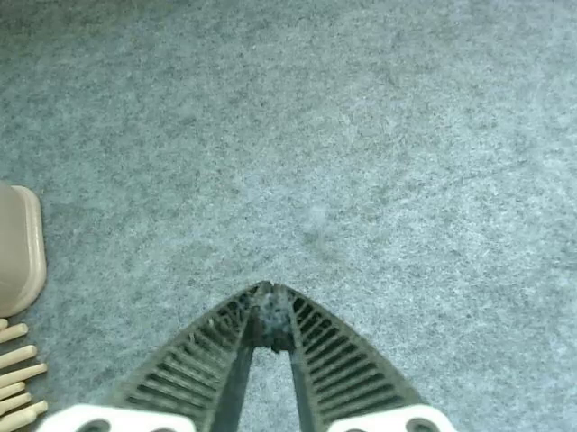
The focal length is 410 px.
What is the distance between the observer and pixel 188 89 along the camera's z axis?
24.4 centimetres

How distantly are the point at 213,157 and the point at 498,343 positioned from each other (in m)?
0.17

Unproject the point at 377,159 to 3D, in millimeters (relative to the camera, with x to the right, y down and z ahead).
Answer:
(41, -30, 216)

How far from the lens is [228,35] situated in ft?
0.85

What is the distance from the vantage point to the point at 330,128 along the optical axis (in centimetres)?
22.6

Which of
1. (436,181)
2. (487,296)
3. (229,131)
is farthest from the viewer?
(229,131)

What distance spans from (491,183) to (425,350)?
0.09 m

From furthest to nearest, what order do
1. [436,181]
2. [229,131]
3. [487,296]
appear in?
[229,131] > [436,181] > [487,296]

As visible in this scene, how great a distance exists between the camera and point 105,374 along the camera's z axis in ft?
0.59

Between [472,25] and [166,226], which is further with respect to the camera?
[472,25]

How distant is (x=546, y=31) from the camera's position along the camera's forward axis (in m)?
0.24

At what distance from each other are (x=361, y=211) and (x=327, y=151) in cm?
4.0

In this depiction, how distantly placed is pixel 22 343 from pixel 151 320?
6.2 centimetres

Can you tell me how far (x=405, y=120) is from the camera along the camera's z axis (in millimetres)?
225

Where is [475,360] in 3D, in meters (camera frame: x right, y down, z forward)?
(0.074, 0.061, 0.171)

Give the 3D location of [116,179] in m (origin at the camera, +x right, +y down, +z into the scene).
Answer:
(-0.099, -0.020, 0.222)

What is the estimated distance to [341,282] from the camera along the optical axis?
19.0 cm

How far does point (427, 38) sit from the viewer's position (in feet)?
0.81

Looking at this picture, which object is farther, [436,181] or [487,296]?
[436,181]

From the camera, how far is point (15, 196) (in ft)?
0.68

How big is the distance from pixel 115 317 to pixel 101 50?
175 millimetres

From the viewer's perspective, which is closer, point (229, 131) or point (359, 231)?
point (359, 231)

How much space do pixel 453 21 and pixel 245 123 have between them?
145mm
